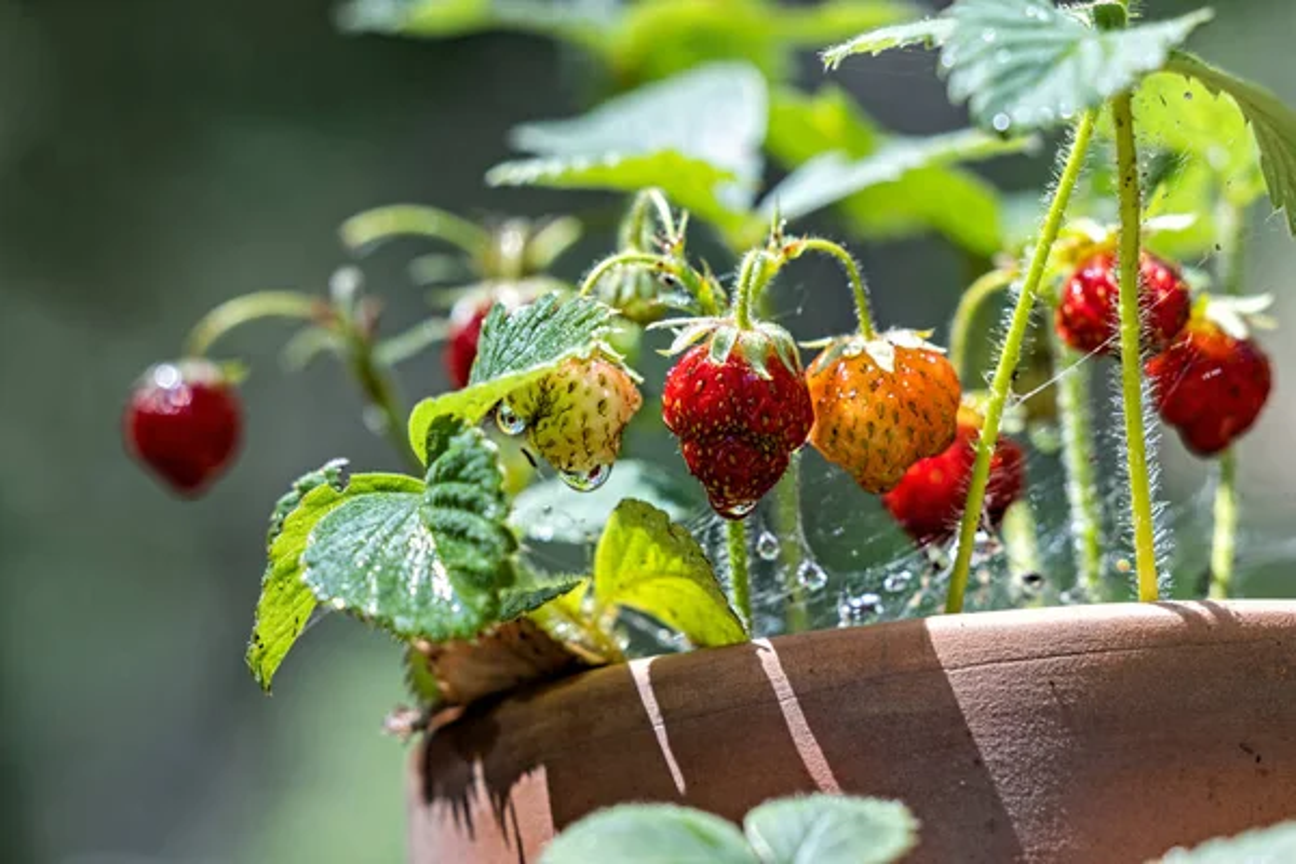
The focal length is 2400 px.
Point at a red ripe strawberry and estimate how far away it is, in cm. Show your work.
Location: (739, 413)
Endpoints: (731, 517), (744, 331)
Apparent size = √((744 - 731)² + (517 - 331)²) = 186 px
Real size ≈ 1.7 cm
Distance = focal length · real size / apparent size = 2400 · 1.7 / 186 = 21.9 cm
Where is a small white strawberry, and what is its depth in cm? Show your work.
Location: (575, 417)
Endpoints: (530, 441), (633, 385)
Apparent size = √((633 - 530)² + (441 - 385)²) = 117 px
Real size ≈ 1.1 cm
Distance = focal length · real size / apparent size = 2400 · 1.1 / 117 = 22.6 cm
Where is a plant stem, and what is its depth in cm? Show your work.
Location: (1135, 348)
Endpoints: (1122, 93), (1143, 599)
Apparent size = √((1143 - 1122)² + (599 - 93)²) = 506 px
Real size ≈ 4.7 cm
Distance = focal length · real size / apparent size = 2400 · 4.7 / 506 = 22.3 cm
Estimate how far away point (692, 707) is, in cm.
21.3
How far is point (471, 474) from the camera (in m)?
0.203
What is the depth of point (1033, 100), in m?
0.194
